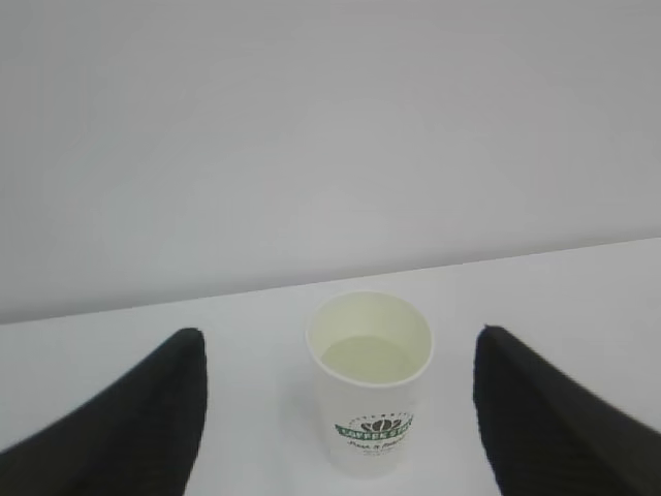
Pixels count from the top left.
Q: Can u tell how long the paper cup @ (368,412) is
Give it in cm. Return JSON.
A: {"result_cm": 12.6}
Q: Estimate the camera's range to the paper cup @ (368,412). Give it in cm. Return JSON.
A: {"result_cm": 31.1}
